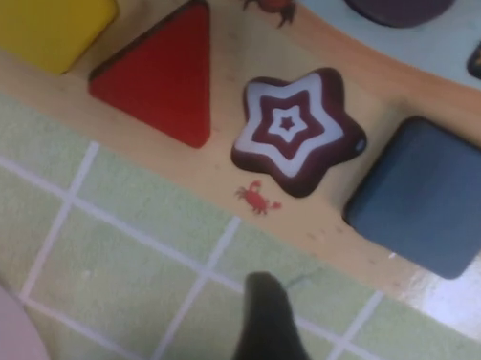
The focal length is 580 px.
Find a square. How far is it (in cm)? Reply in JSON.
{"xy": [424, 199], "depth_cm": 15.8}
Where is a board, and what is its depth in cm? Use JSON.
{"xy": [232, 46], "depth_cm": 16.2}
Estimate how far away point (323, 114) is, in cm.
16.3
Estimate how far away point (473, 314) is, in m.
0.174
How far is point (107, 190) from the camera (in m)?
0.184
